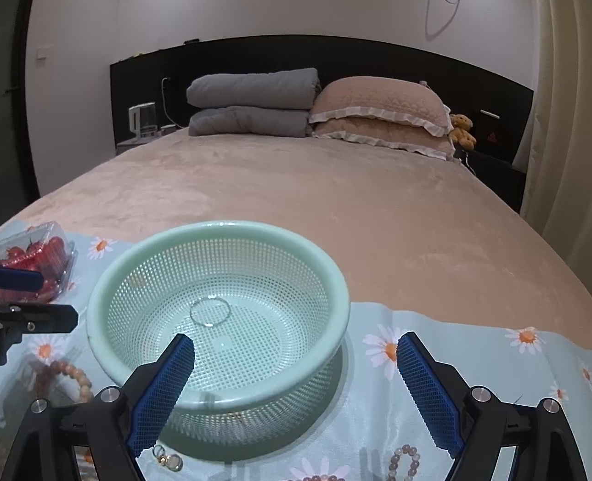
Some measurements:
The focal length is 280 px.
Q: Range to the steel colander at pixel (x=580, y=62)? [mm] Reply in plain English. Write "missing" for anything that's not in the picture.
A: missing
